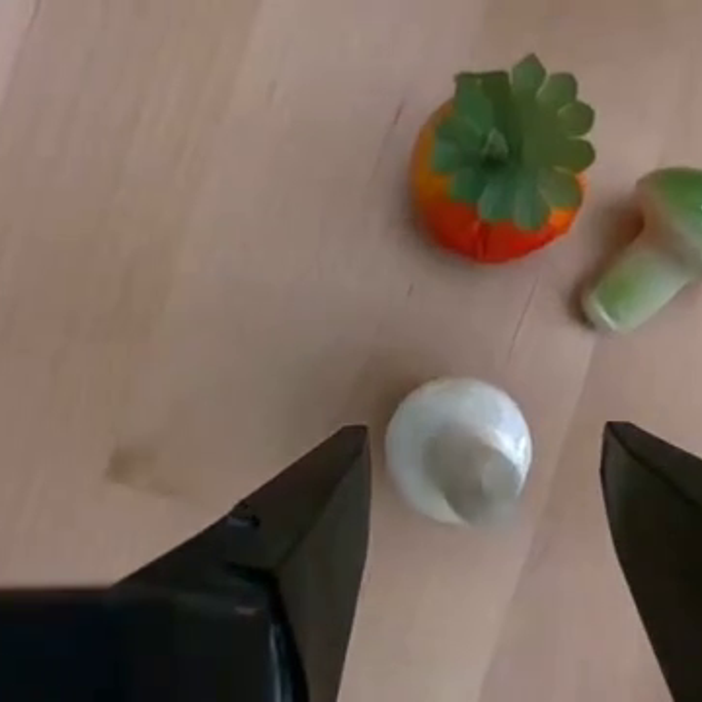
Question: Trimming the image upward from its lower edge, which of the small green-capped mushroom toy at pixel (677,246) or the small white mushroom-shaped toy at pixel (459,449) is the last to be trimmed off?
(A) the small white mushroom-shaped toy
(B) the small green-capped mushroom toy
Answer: B

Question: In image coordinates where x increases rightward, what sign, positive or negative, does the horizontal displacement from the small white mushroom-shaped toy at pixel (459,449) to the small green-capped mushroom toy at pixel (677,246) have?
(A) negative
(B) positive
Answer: B

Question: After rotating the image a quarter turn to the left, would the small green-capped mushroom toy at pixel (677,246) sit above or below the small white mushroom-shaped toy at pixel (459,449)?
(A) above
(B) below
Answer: A

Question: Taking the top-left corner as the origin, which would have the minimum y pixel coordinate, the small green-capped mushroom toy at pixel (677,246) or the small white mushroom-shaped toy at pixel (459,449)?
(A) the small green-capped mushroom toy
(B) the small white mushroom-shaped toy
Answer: A

